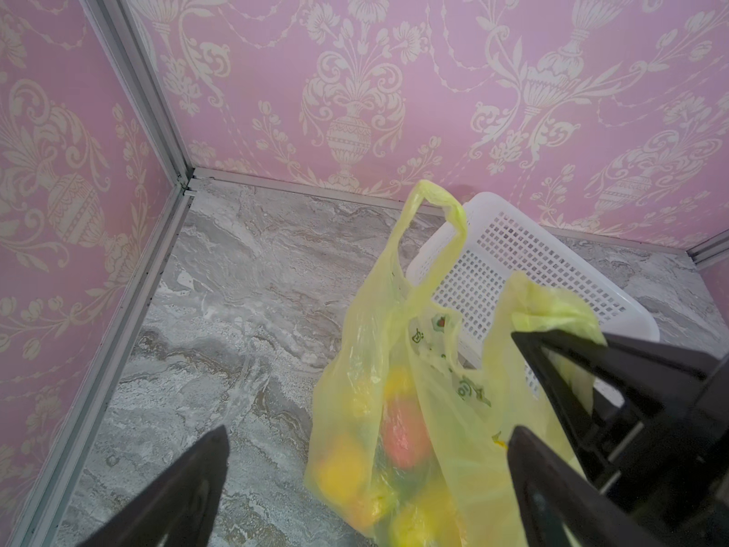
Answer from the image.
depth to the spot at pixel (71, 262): 16 inches.
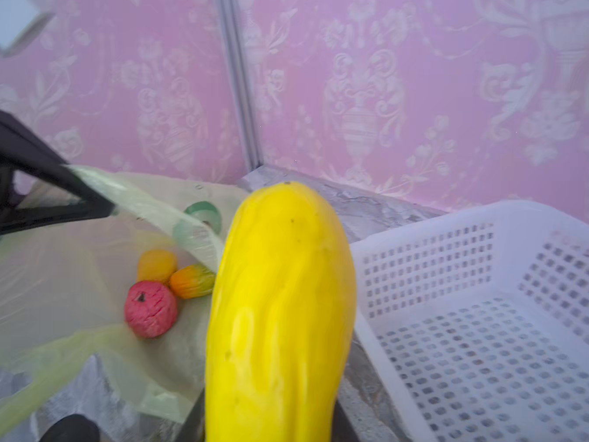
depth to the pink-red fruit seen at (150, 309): 14 inches.
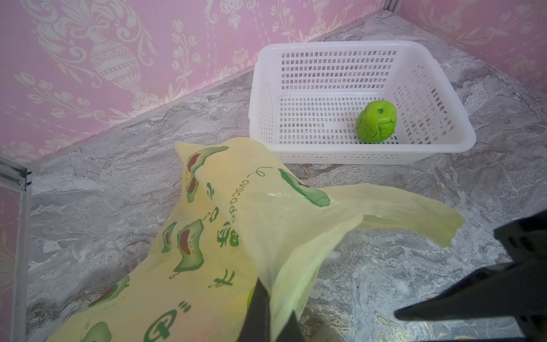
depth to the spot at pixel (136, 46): 16 inches.
